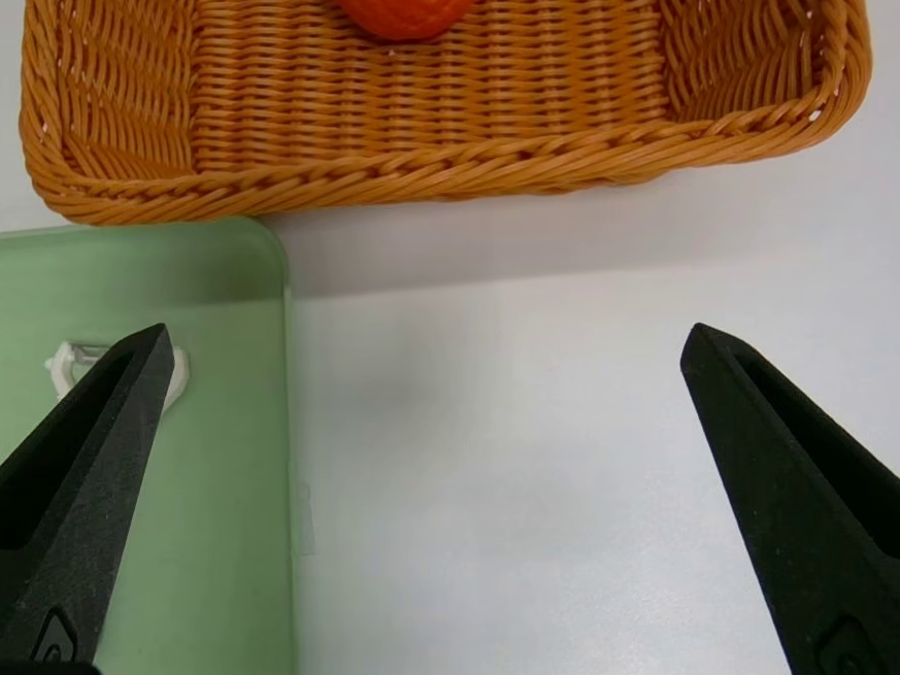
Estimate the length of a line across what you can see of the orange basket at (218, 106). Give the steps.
True size ≈ 28.9 cm
Edge pixels: (21, 112), (854, 112)
Size in pixels = 854 - 21 = 833 px
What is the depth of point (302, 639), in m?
0.286
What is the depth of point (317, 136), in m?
0.315
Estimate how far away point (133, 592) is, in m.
0.297
